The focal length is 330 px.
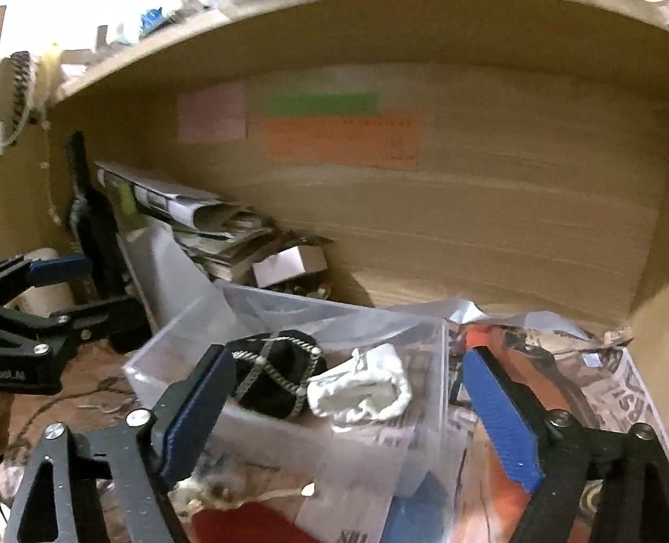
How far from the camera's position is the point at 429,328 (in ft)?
1.03

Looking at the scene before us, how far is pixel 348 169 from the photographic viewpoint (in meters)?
0.39

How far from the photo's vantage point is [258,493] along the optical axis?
211mm

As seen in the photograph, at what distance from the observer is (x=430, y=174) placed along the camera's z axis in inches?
13.85

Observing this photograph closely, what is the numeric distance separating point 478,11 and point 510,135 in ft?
0.64

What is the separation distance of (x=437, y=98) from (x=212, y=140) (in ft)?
1.08

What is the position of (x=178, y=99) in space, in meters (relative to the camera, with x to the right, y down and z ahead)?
(-0.256, -0.277, 0.438)

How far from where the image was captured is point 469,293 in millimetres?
391

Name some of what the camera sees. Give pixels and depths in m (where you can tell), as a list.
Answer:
- clear plastic bin [196, 333]
- bunched white cloth [362, 389]: 0.266 m

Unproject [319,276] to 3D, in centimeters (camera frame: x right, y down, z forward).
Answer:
(-2.1, 0.6, 43.9)

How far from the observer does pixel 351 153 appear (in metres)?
0.38

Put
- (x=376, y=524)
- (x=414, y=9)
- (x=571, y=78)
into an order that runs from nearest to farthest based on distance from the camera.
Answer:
(x=414, y=9)
(x=376, y=524)
(x=571, y=78)

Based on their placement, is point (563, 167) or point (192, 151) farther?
point (192, 151)

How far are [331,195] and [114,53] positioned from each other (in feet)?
1.10

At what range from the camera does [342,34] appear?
20.6cm

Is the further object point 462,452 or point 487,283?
point 487,283

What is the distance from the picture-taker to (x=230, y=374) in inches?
4.25

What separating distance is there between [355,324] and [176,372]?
19.2 cm
